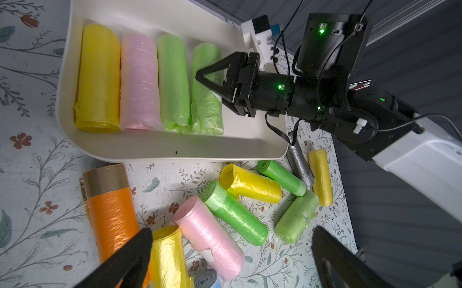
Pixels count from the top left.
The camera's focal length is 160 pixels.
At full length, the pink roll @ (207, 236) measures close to 137 millimeters.
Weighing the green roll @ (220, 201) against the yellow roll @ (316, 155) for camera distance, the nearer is the green roll.
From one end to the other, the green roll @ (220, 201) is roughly 148 millimeters.
